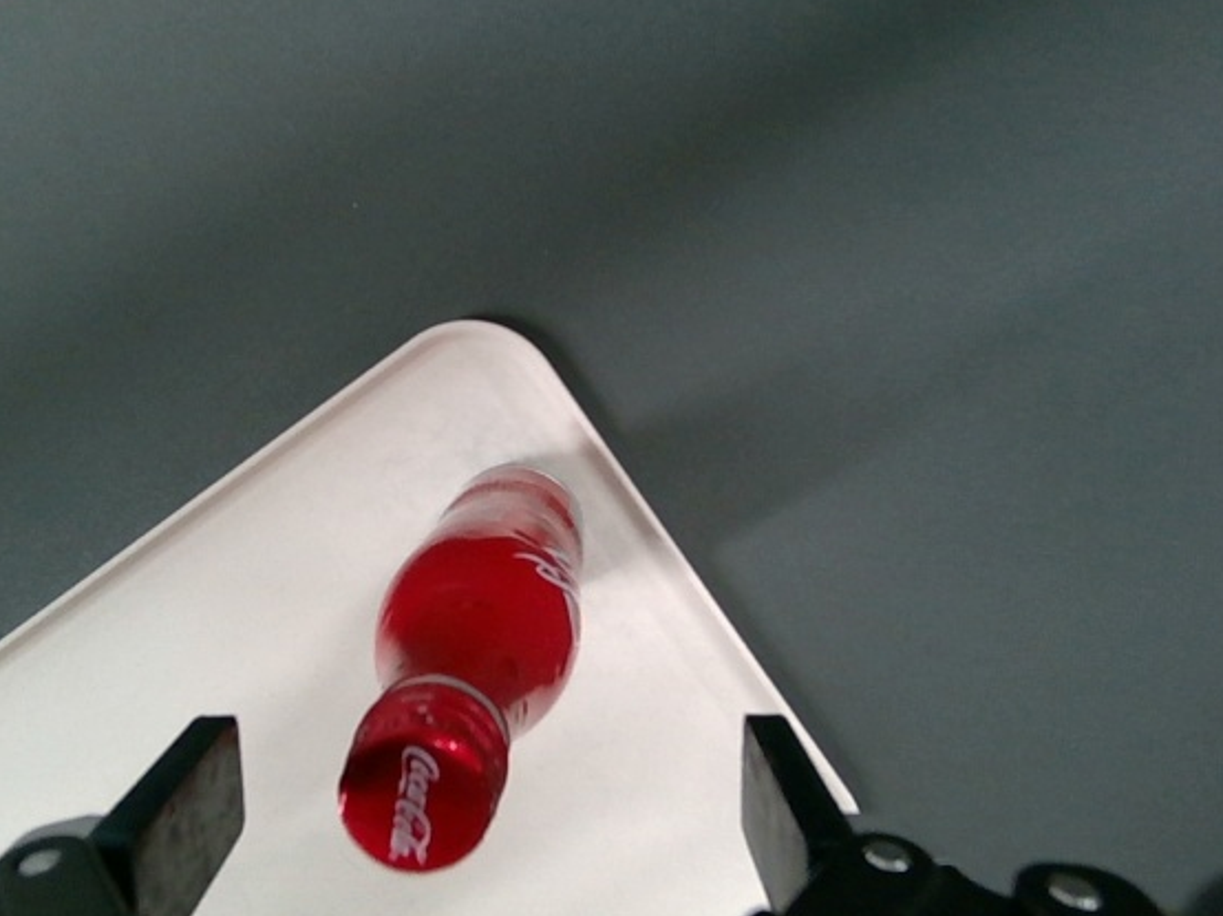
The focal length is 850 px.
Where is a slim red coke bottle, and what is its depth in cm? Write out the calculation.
Position in the image: (477, 625)
Opposite edges: (377, 646), (559, 692)
Size in the image = sqrt((559 - 377)^2 + (692 - 646)^2) = 188 px
True size: about 4.3 cm
Distance = focal length * true size / size in the image = 850 * 4.3 / 188 = 19.4 cm
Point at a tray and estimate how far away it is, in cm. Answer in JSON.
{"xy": [239, 610], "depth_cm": 32.1}
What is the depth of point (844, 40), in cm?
29.0
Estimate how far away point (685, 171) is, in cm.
29.7
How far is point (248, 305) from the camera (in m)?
0.306
